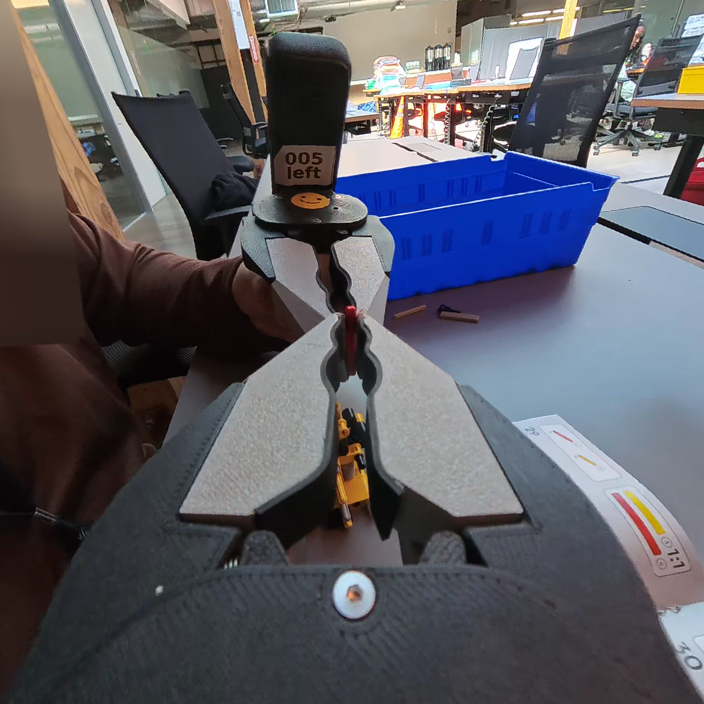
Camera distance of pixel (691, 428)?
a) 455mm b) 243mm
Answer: b
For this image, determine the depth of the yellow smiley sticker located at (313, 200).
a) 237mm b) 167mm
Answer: a
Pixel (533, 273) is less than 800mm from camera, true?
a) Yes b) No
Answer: a
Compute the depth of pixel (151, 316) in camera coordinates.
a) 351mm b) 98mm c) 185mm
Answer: a
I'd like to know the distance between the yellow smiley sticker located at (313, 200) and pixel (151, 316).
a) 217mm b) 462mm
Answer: a
